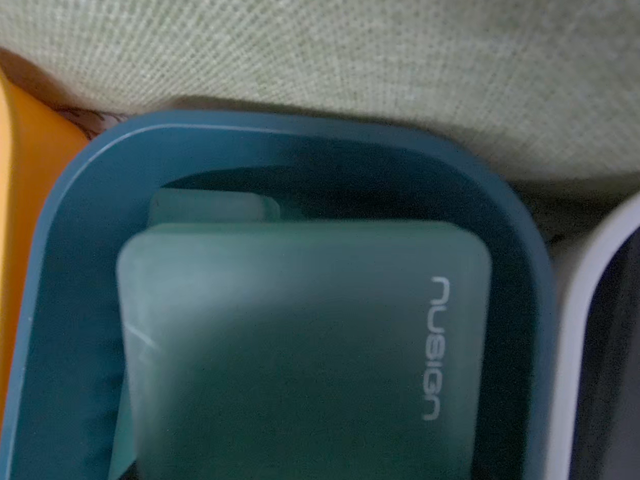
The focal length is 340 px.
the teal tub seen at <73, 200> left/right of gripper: Left.
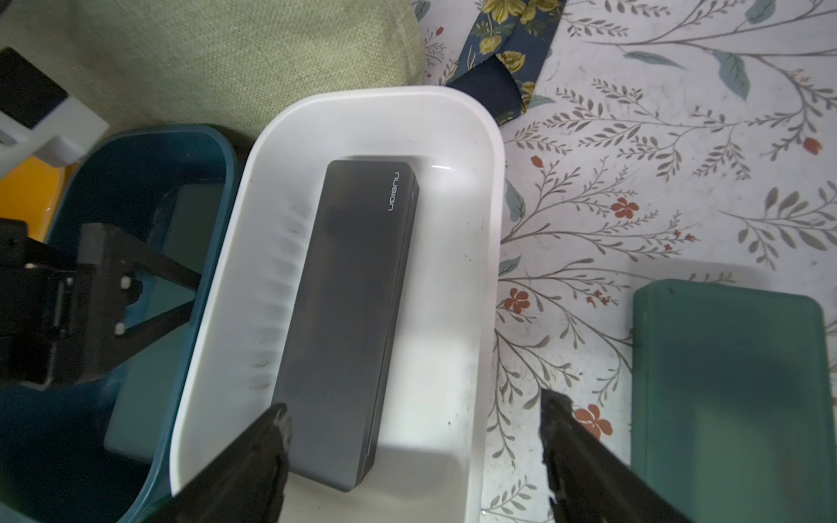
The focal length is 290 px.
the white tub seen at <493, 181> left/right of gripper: Right.
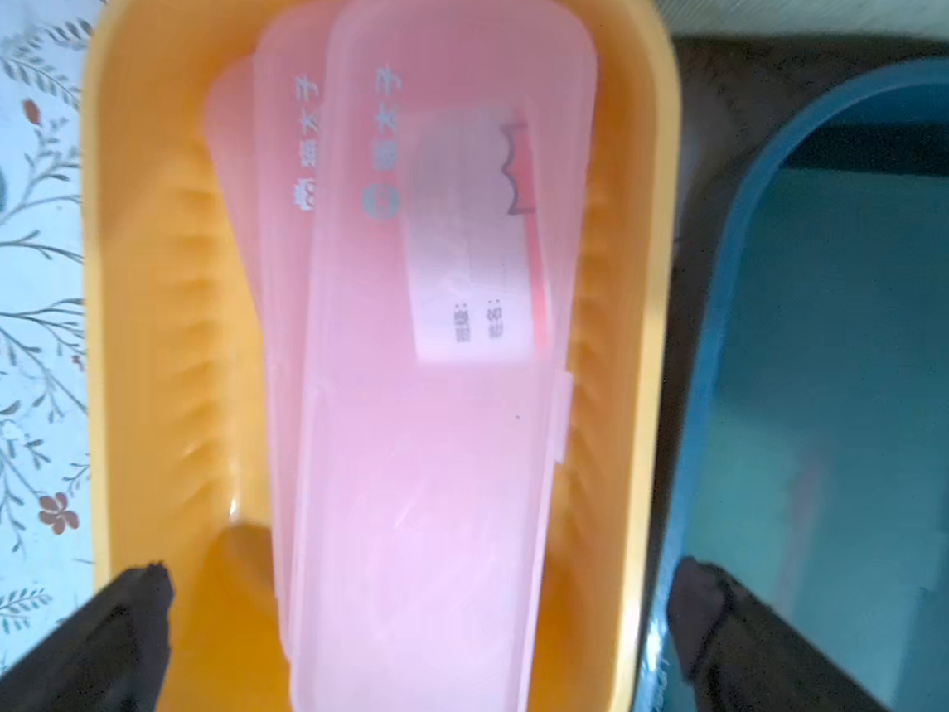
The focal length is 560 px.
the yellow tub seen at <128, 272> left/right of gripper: Left.
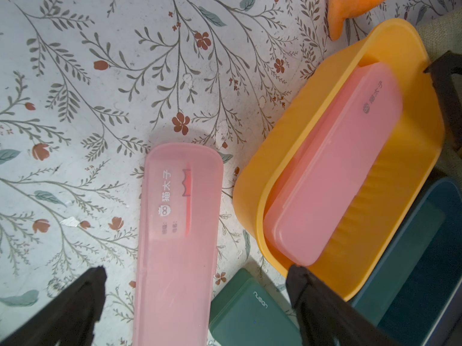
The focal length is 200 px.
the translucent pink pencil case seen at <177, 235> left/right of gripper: Left.
